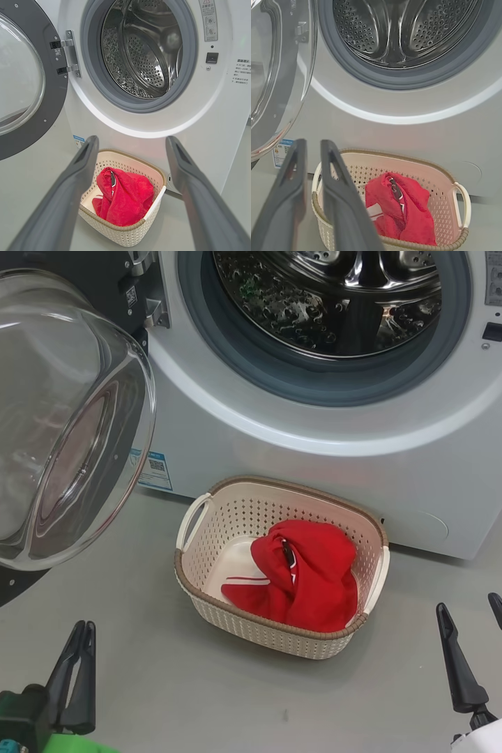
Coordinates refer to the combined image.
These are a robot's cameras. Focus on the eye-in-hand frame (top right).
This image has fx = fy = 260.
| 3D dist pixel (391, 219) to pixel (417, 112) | 0.222 meters. |
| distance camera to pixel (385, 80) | 0.534 meters. |
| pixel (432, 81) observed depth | 0.534 meters. |
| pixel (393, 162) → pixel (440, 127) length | 0.129 meters. |
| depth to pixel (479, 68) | 0.522 meters. |
